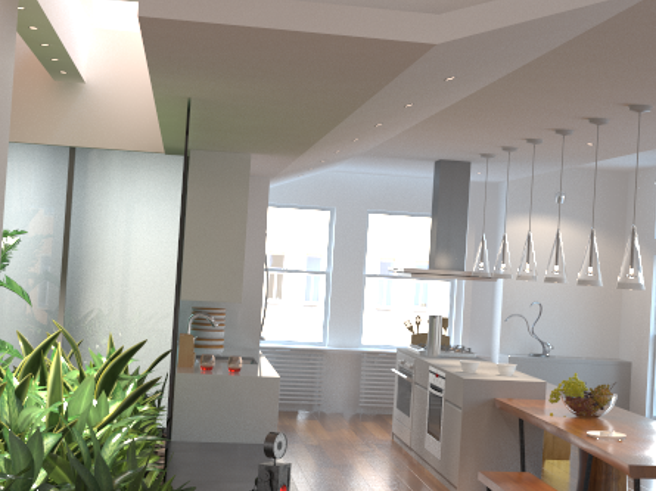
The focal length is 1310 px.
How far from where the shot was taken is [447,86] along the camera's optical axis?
5834 millimetres

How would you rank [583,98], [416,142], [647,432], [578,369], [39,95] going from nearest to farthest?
[583,98] < [647,432] < [39,95] < [416,142] < [578,369]

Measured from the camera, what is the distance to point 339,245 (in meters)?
13.9

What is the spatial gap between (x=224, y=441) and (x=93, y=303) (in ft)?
4.63

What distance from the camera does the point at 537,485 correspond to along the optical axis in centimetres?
738

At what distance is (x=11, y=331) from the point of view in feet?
30.1

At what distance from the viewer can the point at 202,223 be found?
8.65 m

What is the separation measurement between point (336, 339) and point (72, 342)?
5.45 meters

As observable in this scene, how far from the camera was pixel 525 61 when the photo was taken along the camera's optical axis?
18.4 feet

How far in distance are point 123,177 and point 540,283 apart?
5.69 metres

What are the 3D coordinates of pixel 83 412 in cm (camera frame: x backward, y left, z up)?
(-602, 109, -75)

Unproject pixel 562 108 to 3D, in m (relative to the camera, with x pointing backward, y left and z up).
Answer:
(-7.24, -1.31, 0.77)

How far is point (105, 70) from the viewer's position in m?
9.16

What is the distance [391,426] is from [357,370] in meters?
1.17

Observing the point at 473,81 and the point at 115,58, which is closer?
the point at 473,81

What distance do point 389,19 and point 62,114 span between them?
18.4ft

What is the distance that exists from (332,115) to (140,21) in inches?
88.3

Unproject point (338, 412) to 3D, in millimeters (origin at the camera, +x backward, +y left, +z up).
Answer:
(-13866, -116, -1754)

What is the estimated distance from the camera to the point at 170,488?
17.6 feet

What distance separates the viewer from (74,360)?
30.2ft

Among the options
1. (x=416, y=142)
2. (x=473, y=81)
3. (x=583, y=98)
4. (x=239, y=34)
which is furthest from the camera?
(x=416, y=142)

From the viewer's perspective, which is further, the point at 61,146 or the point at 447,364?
the point at 447,364

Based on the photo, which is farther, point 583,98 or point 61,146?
point 61,146
